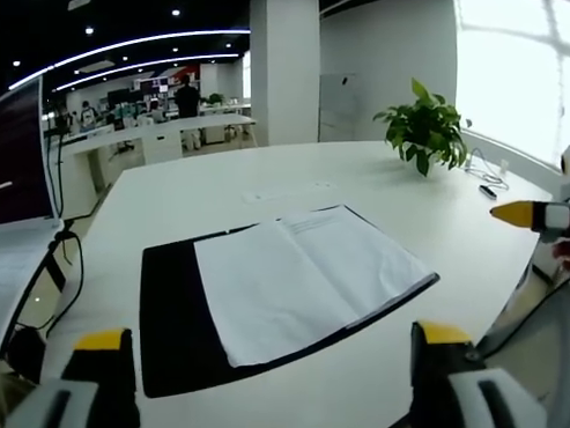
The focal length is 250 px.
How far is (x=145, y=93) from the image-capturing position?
12.727 feet

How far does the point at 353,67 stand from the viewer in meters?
2.990

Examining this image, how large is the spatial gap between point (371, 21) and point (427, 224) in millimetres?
3375

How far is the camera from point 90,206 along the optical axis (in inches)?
81.46

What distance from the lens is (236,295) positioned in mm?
347

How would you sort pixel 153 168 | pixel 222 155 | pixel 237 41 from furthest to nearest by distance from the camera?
pixel 237 41
pixel 222 155
pixel 153 168

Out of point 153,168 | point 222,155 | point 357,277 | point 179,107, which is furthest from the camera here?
point 179,107

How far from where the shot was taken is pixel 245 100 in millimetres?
5955

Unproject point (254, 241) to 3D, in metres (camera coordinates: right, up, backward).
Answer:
(-0.058, -0.052, -0.467)

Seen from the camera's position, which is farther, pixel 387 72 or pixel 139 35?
pixel 139 35

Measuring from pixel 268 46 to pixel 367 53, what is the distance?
138.3cm

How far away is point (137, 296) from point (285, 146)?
3.452 feet

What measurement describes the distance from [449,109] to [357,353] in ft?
3.124

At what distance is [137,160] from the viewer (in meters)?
3.824

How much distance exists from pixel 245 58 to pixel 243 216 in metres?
6.820

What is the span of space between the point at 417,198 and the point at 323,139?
351.9 cm

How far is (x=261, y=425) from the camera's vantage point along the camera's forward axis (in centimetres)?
18.0

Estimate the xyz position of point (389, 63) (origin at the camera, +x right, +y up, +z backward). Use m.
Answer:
(1.333, 1.893, -2.433)

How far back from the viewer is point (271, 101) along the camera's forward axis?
2.686 metres

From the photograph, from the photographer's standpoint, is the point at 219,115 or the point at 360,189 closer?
the point at 360,189

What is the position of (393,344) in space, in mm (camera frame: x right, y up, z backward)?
(147, -172, -268)

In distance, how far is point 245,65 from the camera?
5743mm

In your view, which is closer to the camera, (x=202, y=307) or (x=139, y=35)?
(x=202, y=307)
